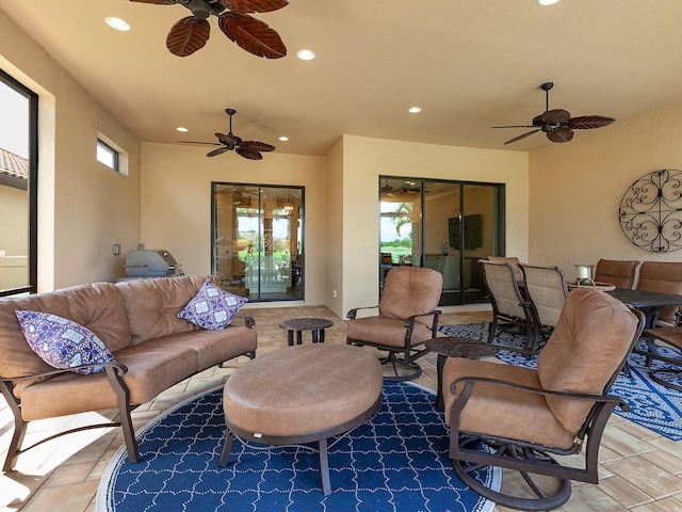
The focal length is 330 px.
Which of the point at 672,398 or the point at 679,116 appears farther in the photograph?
the point at 679,116

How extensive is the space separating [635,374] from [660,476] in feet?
5.93

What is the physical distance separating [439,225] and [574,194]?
227cm

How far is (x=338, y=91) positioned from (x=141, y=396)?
11.9 feet

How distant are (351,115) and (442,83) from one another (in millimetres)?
1356

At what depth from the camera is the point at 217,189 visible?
643cm

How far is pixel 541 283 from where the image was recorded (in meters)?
3.33

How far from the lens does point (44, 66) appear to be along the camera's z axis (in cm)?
311

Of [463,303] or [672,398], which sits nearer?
[672,398]

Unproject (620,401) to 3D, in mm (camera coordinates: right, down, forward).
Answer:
(1131, 588, 1319)

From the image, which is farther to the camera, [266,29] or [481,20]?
[481,20]

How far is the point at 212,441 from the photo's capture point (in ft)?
6.77

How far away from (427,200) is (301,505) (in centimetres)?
544

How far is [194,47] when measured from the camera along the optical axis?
90.0 inches

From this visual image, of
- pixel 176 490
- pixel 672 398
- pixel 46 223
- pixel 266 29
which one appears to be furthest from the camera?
pixel 46 223

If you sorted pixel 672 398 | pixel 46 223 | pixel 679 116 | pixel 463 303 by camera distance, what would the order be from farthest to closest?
pixel 463 303 > pixel 679 116 > pixel 46 223 > pixel 672 398

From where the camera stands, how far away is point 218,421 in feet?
7.52

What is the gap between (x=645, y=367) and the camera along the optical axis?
3.32 m

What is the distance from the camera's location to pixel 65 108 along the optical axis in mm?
3484

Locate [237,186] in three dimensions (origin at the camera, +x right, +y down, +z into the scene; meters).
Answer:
(-2.07, -1.39, 6.50)

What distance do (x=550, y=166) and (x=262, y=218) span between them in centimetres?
558

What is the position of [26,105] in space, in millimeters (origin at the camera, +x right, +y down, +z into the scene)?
(-3010, -1442, 3119)

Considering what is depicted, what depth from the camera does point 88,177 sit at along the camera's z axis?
3.96 metres
